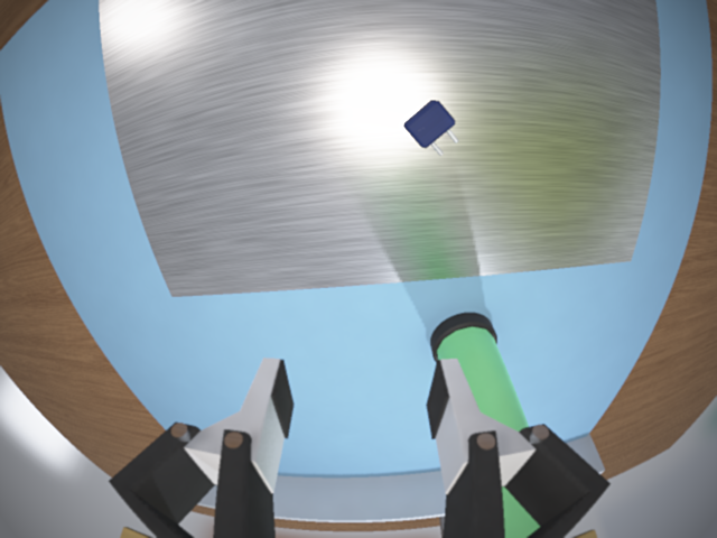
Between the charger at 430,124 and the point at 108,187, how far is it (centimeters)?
37.8 cm
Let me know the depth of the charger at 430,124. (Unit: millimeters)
248 mm
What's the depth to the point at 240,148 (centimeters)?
28.2 cm
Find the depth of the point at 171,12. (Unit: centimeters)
20.2 cm
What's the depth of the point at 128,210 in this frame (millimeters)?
316 mm
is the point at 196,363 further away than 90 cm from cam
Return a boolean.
False
